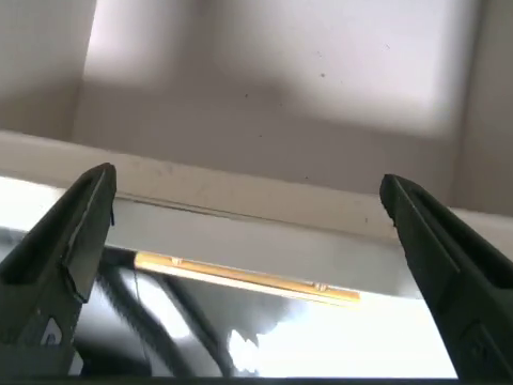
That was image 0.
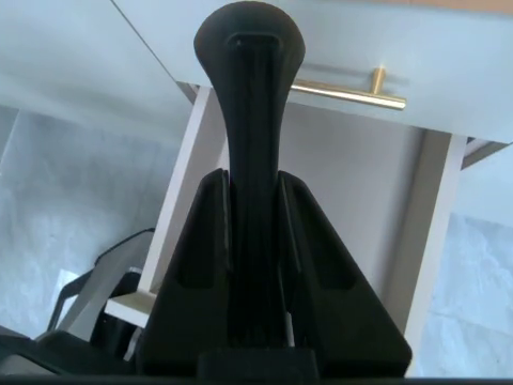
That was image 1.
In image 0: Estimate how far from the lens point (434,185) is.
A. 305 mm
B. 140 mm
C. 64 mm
A
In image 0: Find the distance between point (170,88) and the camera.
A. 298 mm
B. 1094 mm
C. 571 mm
A
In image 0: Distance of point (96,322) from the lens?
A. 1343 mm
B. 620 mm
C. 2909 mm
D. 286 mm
D
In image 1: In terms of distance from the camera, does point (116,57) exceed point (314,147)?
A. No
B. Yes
A
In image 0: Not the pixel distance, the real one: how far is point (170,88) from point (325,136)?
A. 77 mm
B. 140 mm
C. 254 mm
B
